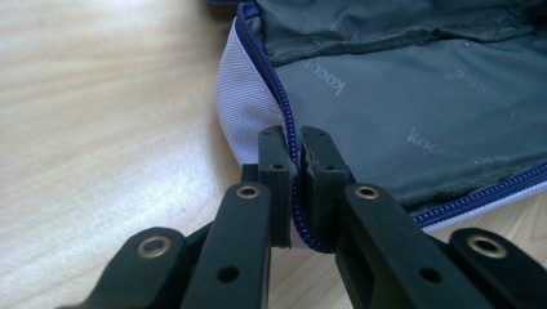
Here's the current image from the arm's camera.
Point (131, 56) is 0.0 centimetres above the tabletop.
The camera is 14.0 centimetres above the tabletop.
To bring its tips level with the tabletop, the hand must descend 4.3 centimetres.
